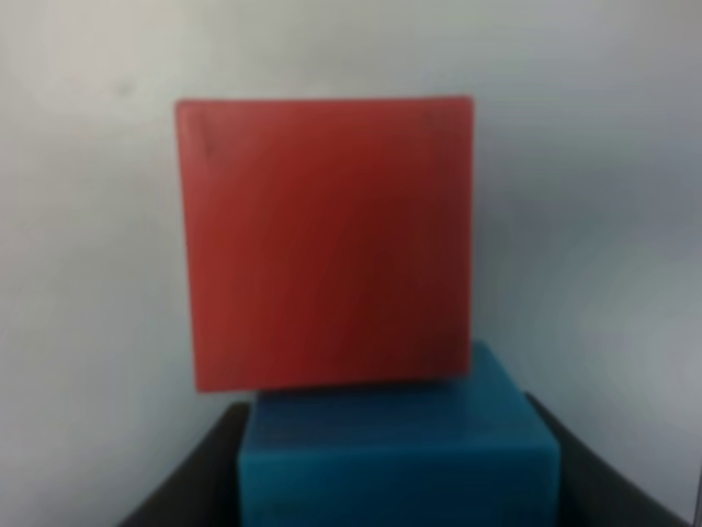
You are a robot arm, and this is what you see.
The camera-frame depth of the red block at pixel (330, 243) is 97mm.
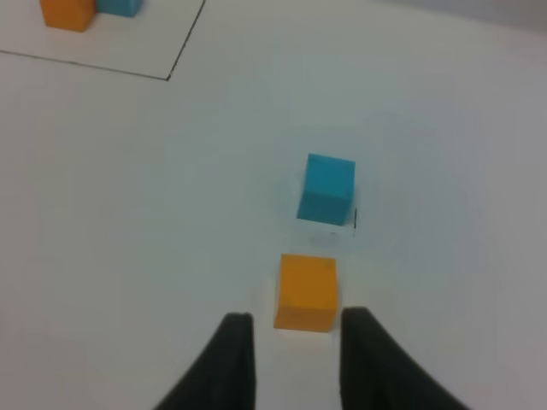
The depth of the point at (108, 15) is 586mm.
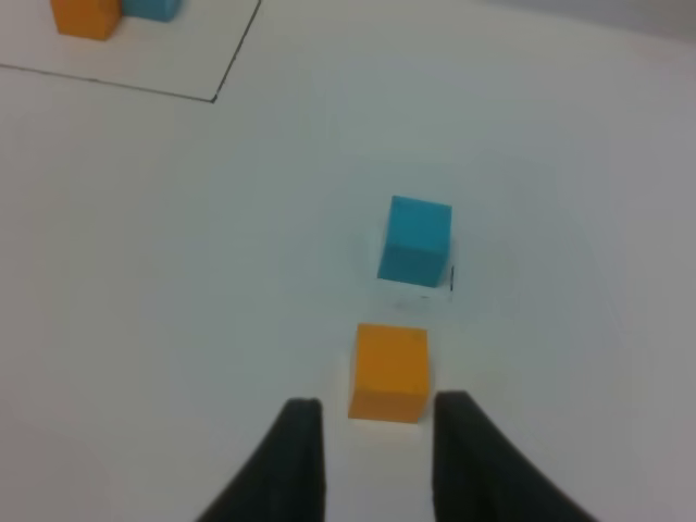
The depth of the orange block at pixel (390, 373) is 350mm.
